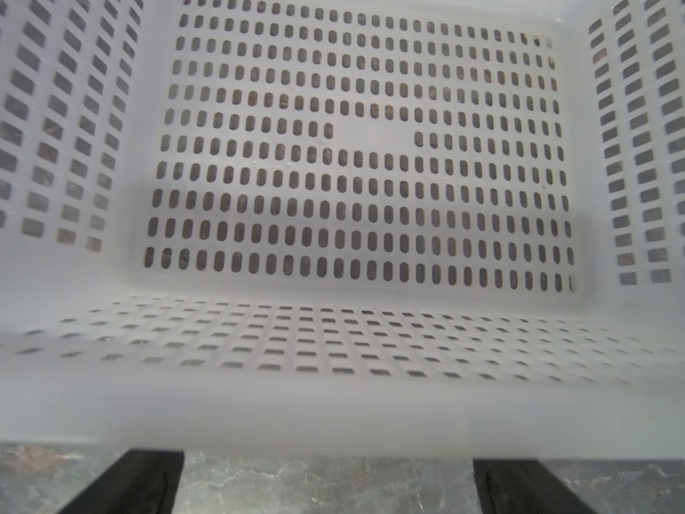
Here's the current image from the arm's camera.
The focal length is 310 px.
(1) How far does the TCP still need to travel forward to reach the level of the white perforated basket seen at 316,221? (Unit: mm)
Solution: 109 mm in the pointing direction.
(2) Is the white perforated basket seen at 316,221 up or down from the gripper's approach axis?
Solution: Shift up.
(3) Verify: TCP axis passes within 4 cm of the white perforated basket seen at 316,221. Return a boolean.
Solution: True
